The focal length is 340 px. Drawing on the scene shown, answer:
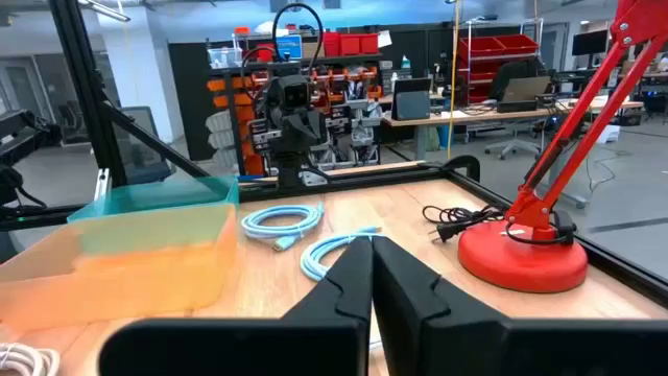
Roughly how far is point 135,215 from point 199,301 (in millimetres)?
231

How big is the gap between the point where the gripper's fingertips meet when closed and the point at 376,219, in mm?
501

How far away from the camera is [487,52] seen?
376.0 cm

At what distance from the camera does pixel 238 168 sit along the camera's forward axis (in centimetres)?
294.0

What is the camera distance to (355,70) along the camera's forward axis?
2399mm

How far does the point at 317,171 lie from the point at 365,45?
6.069 ft

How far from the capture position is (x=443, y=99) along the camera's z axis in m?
3.06

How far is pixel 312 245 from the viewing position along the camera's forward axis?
1.639 feet

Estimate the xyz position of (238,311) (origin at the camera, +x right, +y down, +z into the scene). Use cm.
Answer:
(-11.1, 14.0, 38.9)

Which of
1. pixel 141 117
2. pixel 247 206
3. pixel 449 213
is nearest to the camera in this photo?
pixel 449 213

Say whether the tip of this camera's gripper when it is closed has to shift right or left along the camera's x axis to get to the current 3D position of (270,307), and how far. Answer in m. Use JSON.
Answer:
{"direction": "left", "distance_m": 0.085}

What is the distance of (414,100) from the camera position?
7.908ft

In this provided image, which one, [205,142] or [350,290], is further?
[205,142]

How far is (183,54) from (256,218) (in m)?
3.84

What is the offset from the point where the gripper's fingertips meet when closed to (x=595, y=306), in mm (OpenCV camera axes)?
(262, 103, 242)

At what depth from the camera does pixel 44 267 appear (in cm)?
45.0

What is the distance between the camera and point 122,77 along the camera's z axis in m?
4.41

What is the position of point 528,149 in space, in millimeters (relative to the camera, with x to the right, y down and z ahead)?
(2435, -512, 4229)

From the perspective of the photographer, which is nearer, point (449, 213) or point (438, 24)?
point (449, 213)

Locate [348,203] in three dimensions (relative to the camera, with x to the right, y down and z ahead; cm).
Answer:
(2.7, 2.6, 69.8)

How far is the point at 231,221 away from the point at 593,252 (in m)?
0.48

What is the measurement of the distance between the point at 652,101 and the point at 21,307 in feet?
20.65

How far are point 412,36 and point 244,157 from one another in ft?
9.81

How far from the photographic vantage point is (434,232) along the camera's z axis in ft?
1.78

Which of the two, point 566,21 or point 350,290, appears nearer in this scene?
point 350,290

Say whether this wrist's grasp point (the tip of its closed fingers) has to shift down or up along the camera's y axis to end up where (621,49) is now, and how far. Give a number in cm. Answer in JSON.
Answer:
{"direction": "up", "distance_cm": 15.9}

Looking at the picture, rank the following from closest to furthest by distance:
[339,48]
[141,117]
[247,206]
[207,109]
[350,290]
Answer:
1. [350,290]
2. [247,206]
3. [339,48]
4. [141,117]
5. [207,109]
